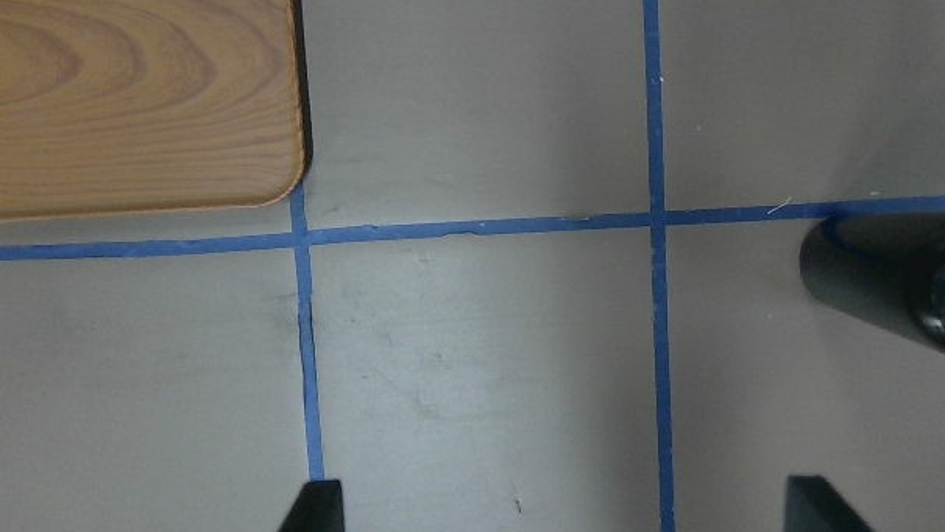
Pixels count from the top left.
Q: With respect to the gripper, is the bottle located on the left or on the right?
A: right
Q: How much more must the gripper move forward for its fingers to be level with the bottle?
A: approximately 19.2cm
